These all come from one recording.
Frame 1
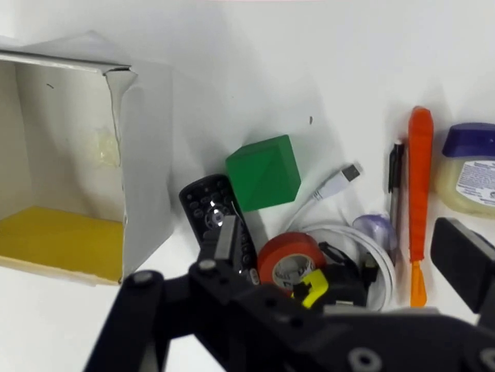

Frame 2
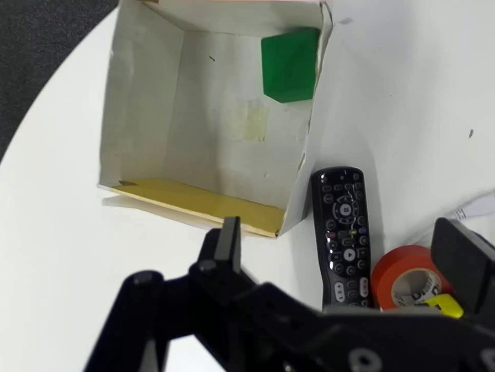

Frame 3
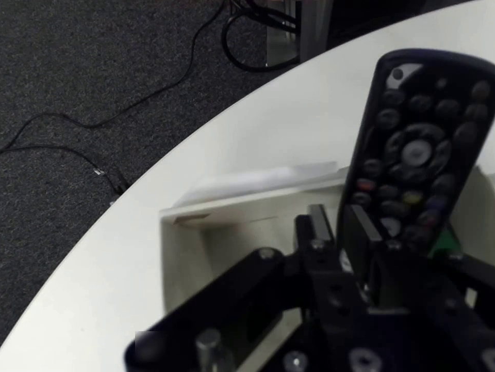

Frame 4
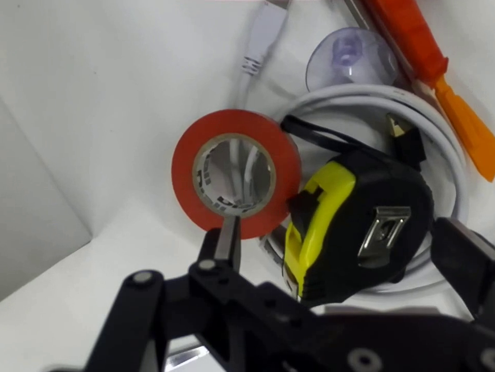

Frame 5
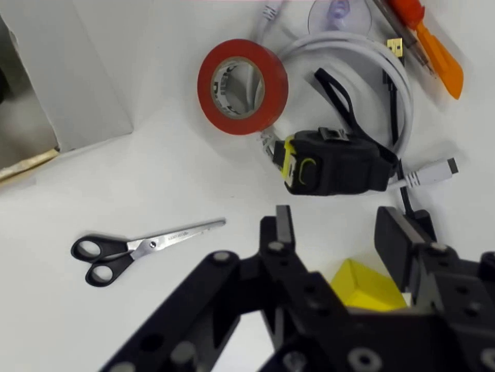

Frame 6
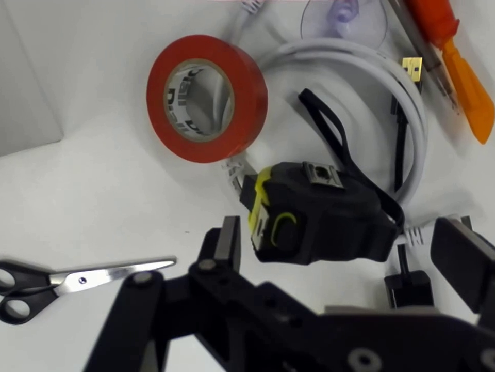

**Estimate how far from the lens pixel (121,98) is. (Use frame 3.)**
116.3 centimetres

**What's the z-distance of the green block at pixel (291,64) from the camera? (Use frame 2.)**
30.0 centimetres

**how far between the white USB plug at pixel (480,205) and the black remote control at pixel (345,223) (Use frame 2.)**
11.7 centimetres

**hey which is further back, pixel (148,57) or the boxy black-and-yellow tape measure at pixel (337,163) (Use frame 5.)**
pixel (148,57)

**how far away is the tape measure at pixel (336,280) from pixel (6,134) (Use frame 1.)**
35.5 centimetres

